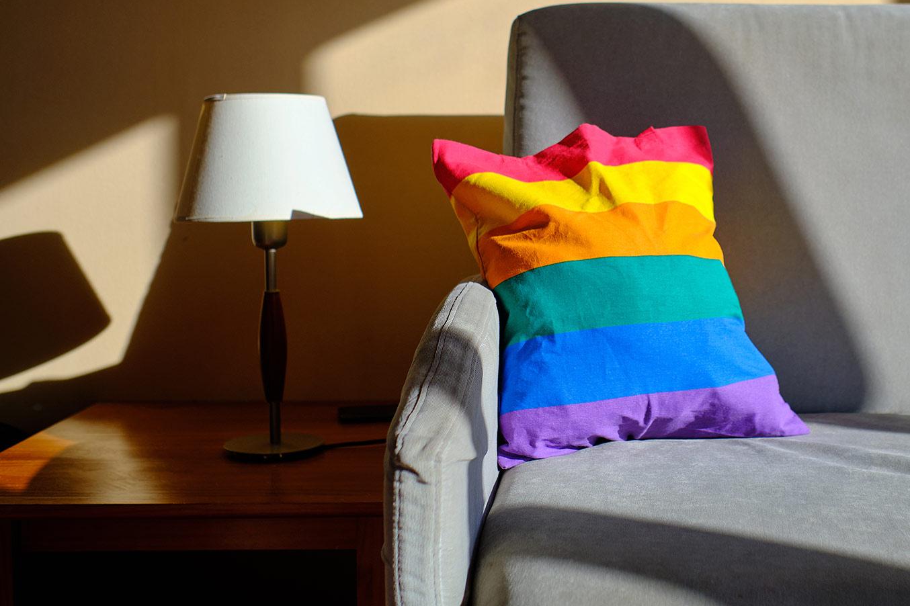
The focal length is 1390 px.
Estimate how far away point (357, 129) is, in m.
2.330
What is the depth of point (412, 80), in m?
2.332
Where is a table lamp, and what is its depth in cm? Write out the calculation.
Location: (267, 193)
Edge pixels: (262, 93), (275, 459)
Apparent span = sqrt((275 - 262)^2 + (459 - 93)^2) = 366 px
Real span: about 49.7 cm
Depth = focal length * real span / apparent span = 1390 * 49.7 / 366 = 188.8 cm
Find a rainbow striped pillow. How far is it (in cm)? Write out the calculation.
Location: (611, 292)
Edge pixels: (531, 156), (693, 435)
Apparent span = sqrt((693 - 531)^2 + (435 - 156)^2) = 323 px
Real span: about 41.3 cm
Depth = focal length * real span / apparent span = 1390 * 41.3 / 323 = 177.7 cm
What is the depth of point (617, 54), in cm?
204.3
